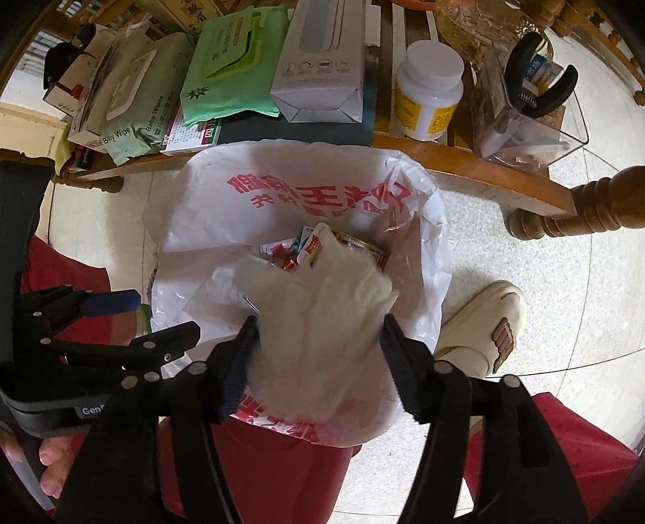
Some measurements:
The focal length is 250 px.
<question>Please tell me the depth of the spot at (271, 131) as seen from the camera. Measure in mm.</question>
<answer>195 millimetres</answer>
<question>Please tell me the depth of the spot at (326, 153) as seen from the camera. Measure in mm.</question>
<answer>154 millimetres</answer>
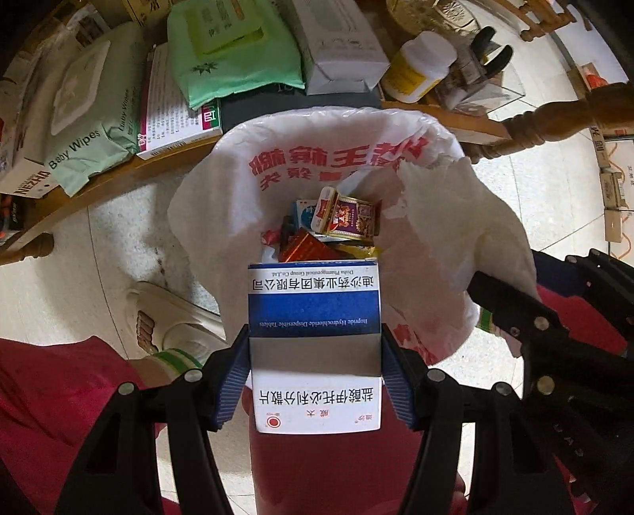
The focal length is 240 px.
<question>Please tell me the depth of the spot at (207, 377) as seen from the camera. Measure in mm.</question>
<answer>74 millimetres</answer>
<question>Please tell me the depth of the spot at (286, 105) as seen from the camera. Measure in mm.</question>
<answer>175 millimetres</answer>
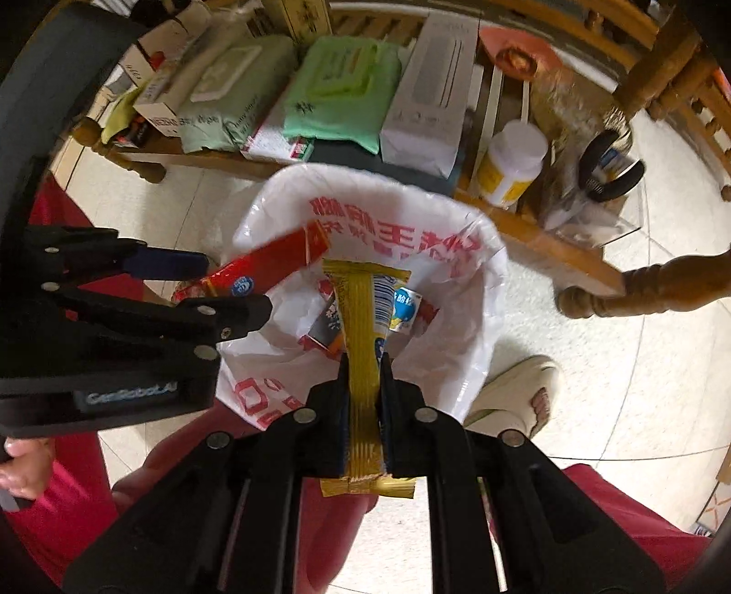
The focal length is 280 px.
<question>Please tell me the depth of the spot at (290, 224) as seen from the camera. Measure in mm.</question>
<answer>263 millimetres</answer>
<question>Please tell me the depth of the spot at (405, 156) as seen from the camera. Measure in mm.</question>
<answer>219 millimetres</answer>
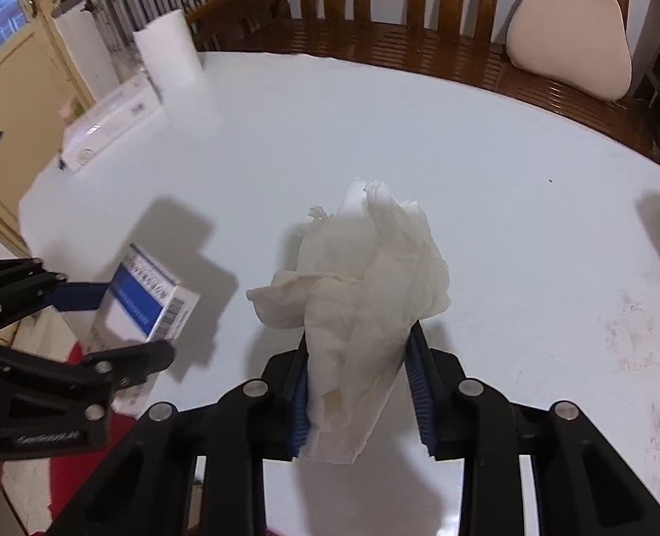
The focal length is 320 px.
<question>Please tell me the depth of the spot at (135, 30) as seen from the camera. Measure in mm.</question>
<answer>748 millimetres</answer>
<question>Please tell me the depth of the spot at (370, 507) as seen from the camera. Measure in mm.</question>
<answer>154 millimetres</answer>
